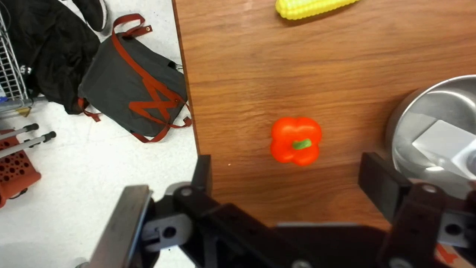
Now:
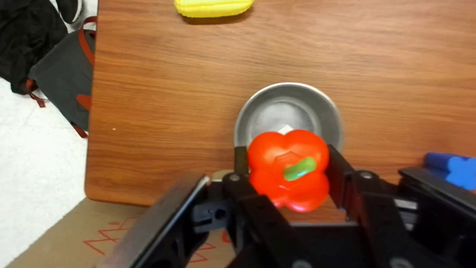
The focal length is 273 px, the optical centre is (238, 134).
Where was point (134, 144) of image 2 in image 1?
[255, 176]
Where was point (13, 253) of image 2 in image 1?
hidden
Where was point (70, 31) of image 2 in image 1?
[101, 39]
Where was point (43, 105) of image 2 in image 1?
[98, 119]
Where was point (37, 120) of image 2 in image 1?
[97, 134]
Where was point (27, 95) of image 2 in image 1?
[82, 113]
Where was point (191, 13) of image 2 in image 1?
[301, 15]
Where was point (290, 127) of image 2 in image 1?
[444, 123]
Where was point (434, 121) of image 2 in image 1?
out of view
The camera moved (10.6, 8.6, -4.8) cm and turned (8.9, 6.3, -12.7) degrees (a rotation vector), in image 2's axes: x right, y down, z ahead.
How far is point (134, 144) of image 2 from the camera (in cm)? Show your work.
Same point in image 1: (255, 176)
Lens distortion: small
Corrected for the turn = (255, 176) rotated by (-8.9, -6.3, 12.7) degrees = (210, 220)
Disparity in x = 210 - 134 = 76 px
Pixels from centre = 210 - 238 = -28 px
Depth = (focal length * move right - pixels from centre * move ahead) / disparity = (273 * 10.6 - (-28) * (-4.8)) / 76 = (2893.8 - 134.4) / 76 = 2759.4 / 76 = 36.3 cm
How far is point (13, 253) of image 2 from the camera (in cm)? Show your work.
Same point in image 1: hidden, so can't triangulate
Depth by eye ~ 116.1 cm
